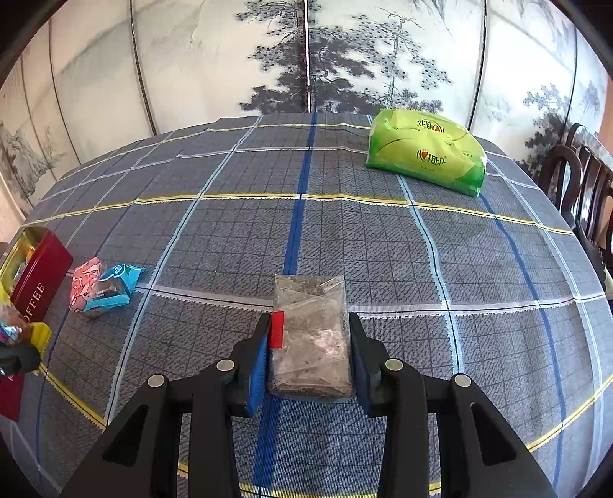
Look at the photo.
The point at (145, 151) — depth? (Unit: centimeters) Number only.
35.2

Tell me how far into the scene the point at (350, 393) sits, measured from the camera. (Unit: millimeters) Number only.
83

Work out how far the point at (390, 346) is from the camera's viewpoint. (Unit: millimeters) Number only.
119

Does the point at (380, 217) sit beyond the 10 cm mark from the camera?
yep

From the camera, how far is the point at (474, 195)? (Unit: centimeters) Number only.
20.7

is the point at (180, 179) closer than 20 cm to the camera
nope

